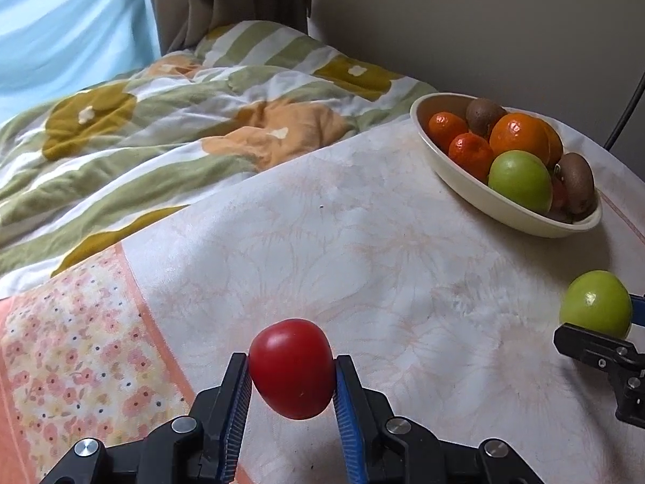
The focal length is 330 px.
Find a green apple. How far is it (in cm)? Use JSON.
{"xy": [518, 173], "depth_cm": 17.6}
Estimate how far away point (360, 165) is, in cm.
24.3
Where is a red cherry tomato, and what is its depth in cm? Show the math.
Location: (292, 364)
Edges: (254, 386), (332, 355)
Size in pixels = sqrt((332 - 254)^2 + (386 - 355)^2) = 84 px
True size: about 2.9 cm
Distance = focal length * true size / size in pixels = 330 * 2.9 / 84 = 11.4 cm
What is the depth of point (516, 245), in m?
0.200
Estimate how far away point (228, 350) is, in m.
0.158
